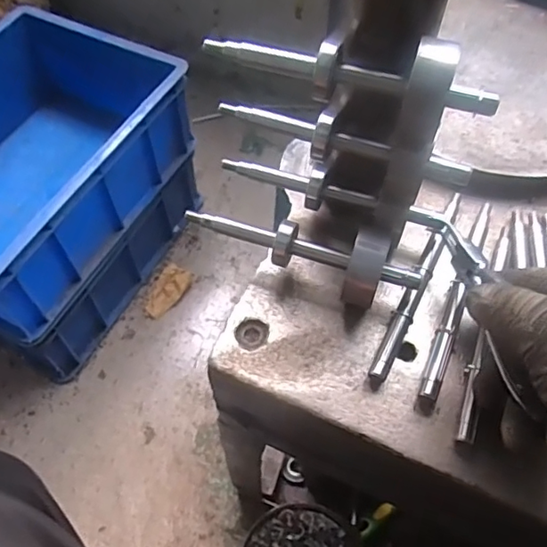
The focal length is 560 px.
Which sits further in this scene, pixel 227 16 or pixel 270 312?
pixel 227 16

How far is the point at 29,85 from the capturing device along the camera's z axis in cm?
86.5

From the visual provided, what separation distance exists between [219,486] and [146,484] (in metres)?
0.097

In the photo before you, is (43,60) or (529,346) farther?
(43,60)

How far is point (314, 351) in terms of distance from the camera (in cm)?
36.9

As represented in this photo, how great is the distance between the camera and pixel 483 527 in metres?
0.697

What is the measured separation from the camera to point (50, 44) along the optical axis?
32.82 inches

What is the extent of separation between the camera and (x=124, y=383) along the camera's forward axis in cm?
81.6

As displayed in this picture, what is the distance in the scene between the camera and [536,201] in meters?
0.431

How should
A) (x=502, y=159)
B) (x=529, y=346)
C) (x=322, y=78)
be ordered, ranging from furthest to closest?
(x=502, y=159), (x=322, y=78), (x=529, y=346)

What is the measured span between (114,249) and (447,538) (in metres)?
0.572

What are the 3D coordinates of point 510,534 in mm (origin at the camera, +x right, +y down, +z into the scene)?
(292, 321, 689)

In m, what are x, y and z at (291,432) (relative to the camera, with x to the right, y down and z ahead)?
(0.024, 0.212, 0.745)

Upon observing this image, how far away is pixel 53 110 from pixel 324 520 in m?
0.735

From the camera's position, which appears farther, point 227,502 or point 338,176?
point 227,502

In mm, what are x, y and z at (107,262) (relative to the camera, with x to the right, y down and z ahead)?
(-228, -15, 768)

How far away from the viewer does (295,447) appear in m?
0.742

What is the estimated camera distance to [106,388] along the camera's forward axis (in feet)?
2.662

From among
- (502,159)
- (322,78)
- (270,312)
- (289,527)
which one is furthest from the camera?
(289,527)

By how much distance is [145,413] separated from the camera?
79.5 centimetres

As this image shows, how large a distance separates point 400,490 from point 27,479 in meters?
0.517

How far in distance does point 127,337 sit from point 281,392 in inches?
21.48
